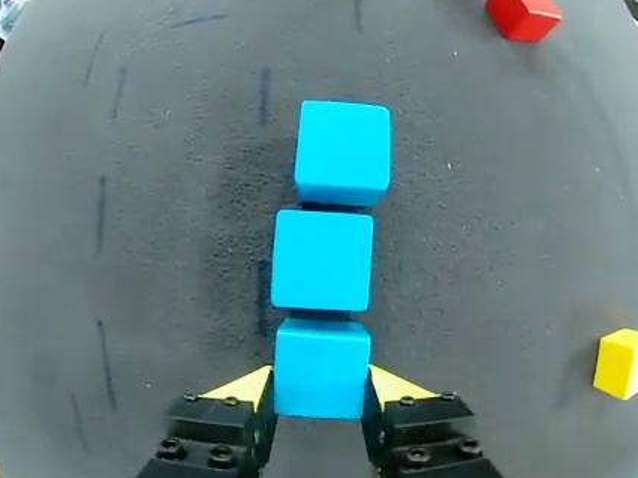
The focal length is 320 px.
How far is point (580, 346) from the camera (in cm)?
12.0
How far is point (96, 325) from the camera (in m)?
0.124
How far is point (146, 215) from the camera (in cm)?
12.7
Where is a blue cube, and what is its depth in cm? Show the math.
Position in the image: (342, 168)
Endpoints: (296, 150), (390, 157)
Apparent size = sqrt((390 - 296)^2 + (157 - 150)^2) = 94 px
Physical size: about 3.0 cm
Depth = focal length * physical size / apparent size = 320 * 3.0 / 94 = 10.2 cm
